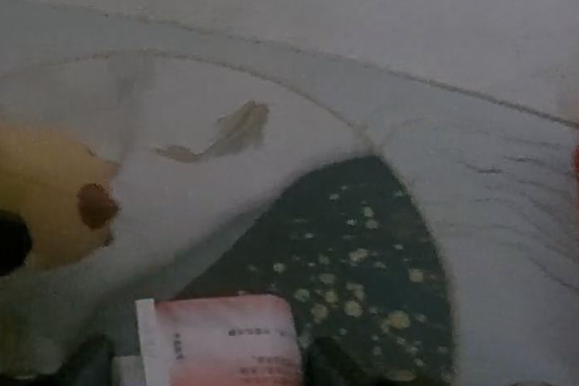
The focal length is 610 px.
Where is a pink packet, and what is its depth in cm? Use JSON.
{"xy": [225, 358], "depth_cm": 12.6}
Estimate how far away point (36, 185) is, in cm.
15.7
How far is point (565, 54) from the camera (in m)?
0.283
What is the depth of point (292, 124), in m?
0.235
